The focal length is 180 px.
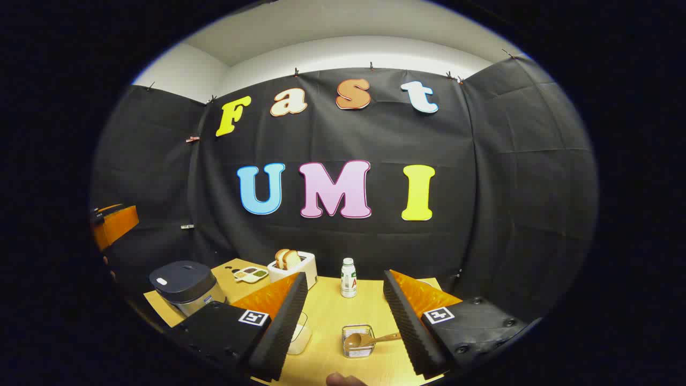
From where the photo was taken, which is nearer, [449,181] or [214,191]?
[449,181]

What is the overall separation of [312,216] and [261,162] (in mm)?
463

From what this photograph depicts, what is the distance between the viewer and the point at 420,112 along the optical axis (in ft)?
2.584

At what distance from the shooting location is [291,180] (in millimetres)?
875

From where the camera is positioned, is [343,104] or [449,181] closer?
[449,181]

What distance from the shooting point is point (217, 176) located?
2.862 ft

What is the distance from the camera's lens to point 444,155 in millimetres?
774

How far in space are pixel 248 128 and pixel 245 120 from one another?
0.089m

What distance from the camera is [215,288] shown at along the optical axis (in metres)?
0.342

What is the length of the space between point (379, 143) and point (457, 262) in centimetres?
87.4

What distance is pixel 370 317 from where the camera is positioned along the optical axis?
17.44 inches

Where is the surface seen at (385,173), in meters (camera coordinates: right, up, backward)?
(0.205, 0.136, -0.818)

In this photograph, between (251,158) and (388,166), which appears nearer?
(388,166)

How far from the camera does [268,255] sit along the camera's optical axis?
0.892 metres

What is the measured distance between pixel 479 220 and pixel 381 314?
28.02 inches

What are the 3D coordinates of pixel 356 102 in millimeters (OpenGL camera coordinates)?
(73, 626, -844)

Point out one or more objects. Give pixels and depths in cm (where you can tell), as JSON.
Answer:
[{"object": "white toaster", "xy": [308, 269], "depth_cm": 64.7}, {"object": "rice cooker", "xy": [185, 287]}, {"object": "wire chopstick holder", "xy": [359, 353]}, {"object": "yellow table", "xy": [327, 311], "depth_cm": 49.0}, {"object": "sectioned dish", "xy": [250, 275], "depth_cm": 67.7}, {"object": "small bottle", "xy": [348, 278], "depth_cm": 56.8}]

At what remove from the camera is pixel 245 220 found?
0.904m
